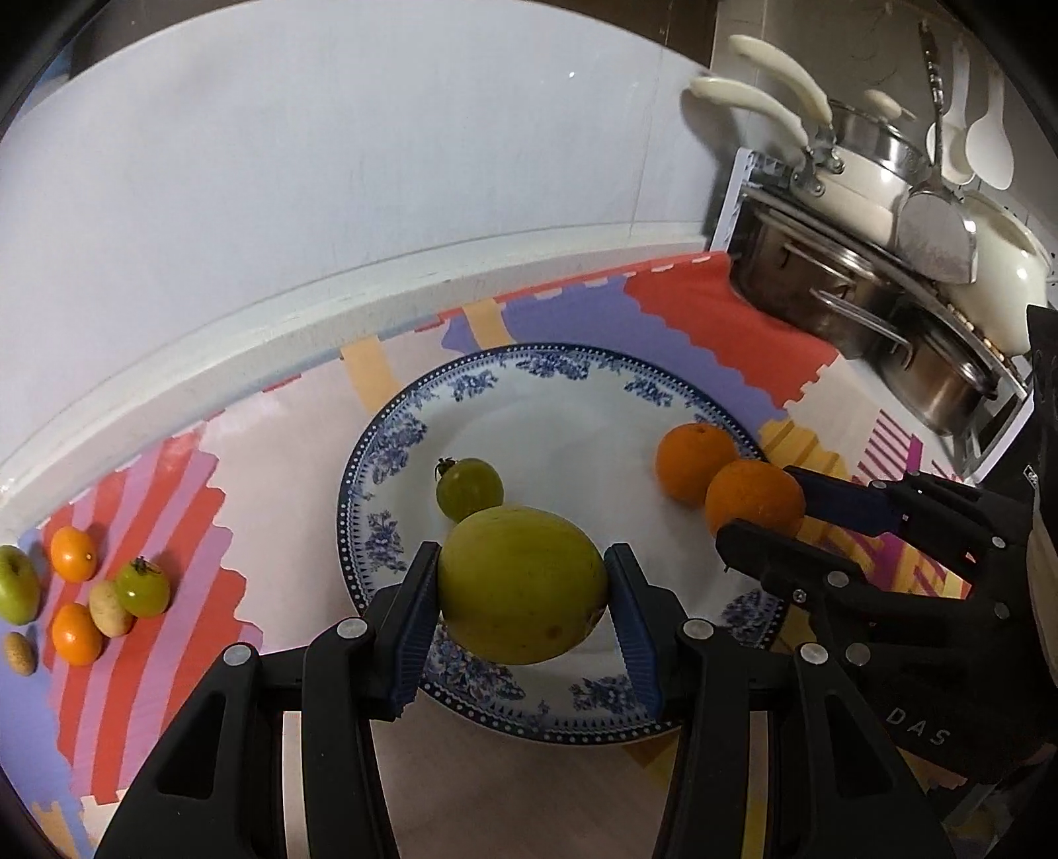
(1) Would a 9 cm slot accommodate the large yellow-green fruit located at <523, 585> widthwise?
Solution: Yes
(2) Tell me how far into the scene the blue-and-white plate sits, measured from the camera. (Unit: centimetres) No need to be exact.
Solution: 23 cm
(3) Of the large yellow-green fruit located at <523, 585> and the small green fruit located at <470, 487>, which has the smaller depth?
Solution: The large yellow-green fruit
